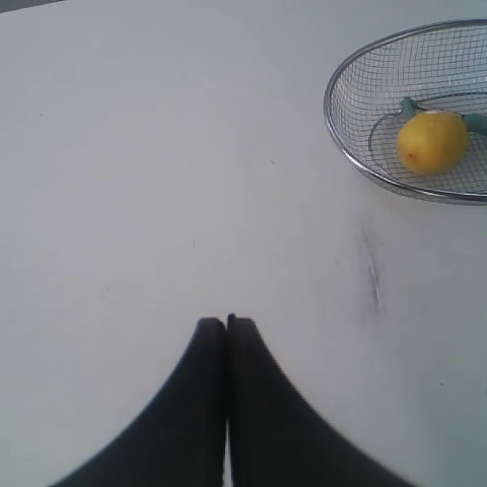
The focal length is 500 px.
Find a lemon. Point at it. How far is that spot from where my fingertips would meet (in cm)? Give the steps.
Where the fingertips would meet: pixel (225, 353), depth ≈ 12.0 cm
Lemon: pixel (433, 141), depth ≈ 43.8 cm
Ahead = object depth - fingertip depth = 43.8 - 12.0 = 31.8 cm
Right of the fingertips ≈ 18.5 cm
Down from the fingertips ≈ -10.1 cm
Straight-line distance = sqrt(ahead^2 + right^2 + down^2) = sqrt(31.8^2 + 18.5^2 + (-10.1)^2) = 38.2 cm
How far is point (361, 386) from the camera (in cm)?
39.2
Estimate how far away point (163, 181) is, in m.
0.513
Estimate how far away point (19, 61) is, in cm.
62.7
